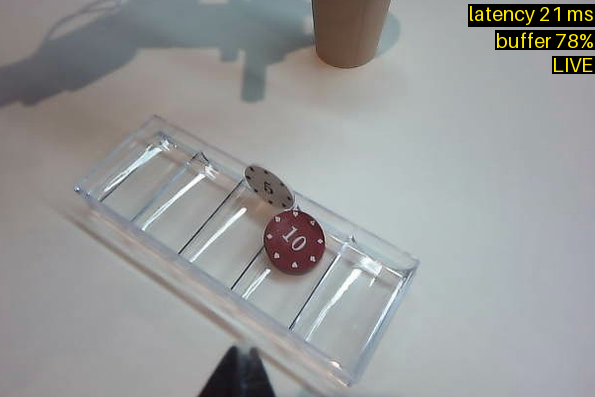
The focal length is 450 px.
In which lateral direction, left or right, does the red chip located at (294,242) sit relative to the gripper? Right.
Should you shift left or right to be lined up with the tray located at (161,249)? Left.
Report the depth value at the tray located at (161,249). 288 millimeters.
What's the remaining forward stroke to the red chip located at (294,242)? 149 millimeters.
